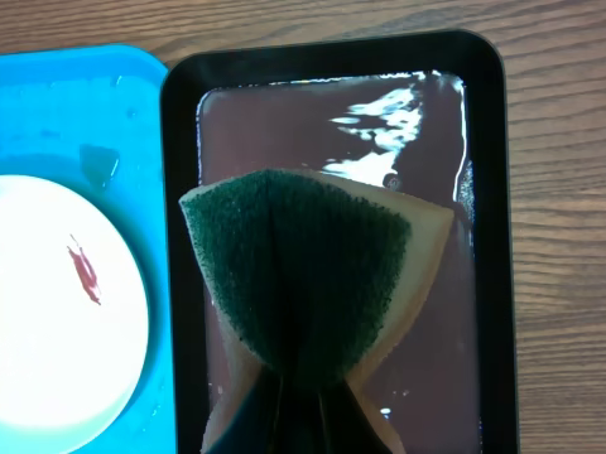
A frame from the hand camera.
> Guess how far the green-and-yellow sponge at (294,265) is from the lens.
3.0 inches.
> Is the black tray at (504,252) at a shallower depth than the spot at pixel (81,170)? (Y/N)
Y.
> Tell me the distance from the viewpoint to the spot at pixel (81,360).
10.8 inches.
